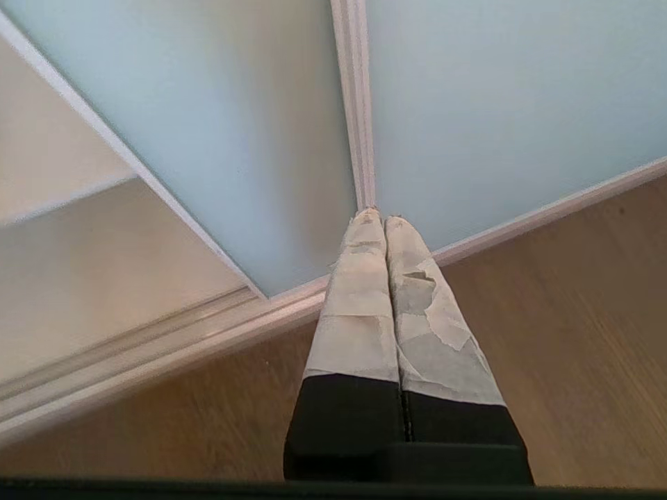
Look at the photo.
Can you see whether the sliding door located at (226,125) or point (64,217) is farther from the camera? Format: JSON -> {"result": "point (64,217)"}
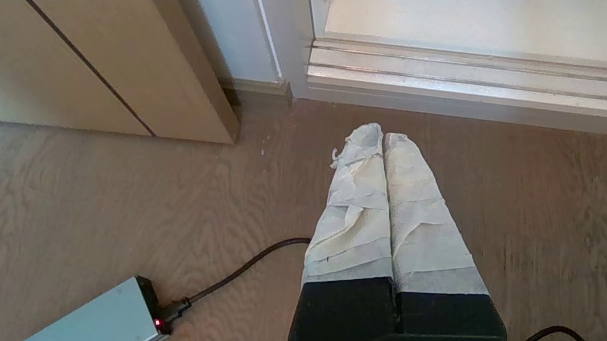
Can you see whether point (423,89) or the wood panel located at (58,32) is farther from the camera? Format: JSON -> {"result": "point (423,89)"}
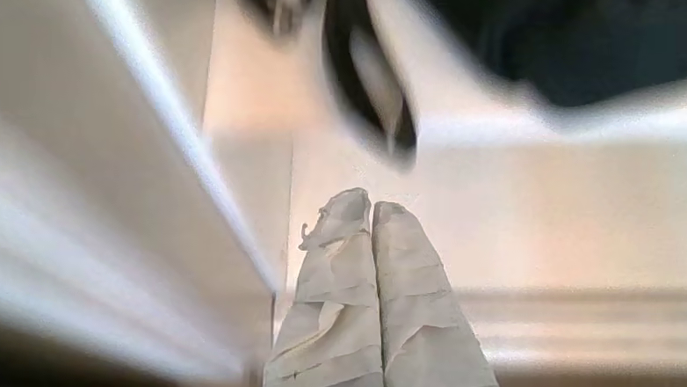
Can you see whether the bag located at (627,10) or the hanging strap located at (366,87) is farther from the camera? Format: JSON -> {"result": "hanging strap"}
